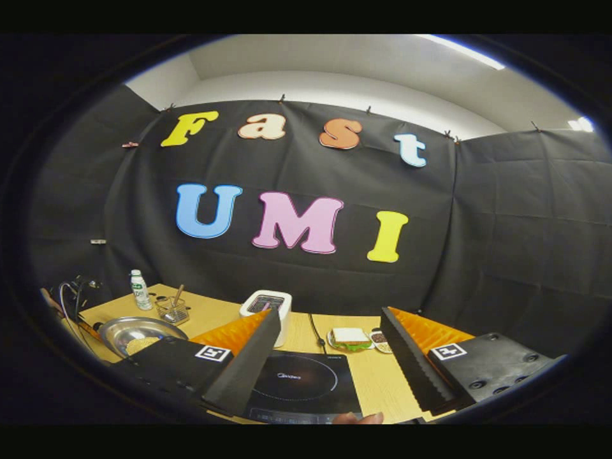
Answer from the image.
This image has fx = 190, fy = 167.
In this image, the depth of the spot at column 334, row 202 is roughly 77.4 centimeters.
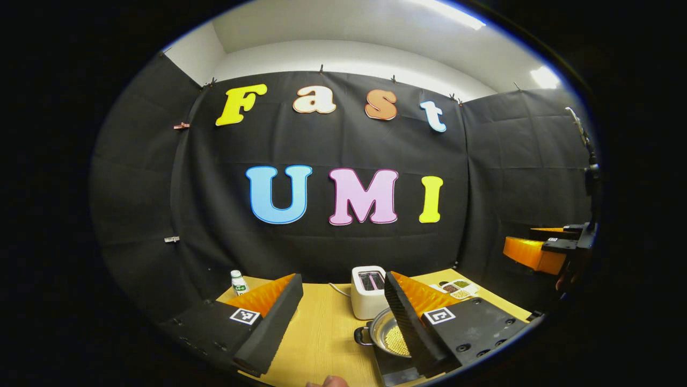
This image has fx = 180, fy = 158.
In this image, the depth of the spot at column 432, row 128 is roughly 92.5 centimeters.
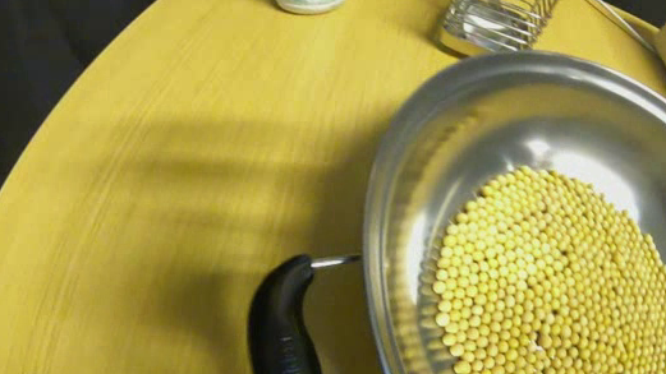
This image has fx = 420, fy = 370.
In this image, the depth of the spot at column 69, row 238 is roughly 20.0 centimeters.
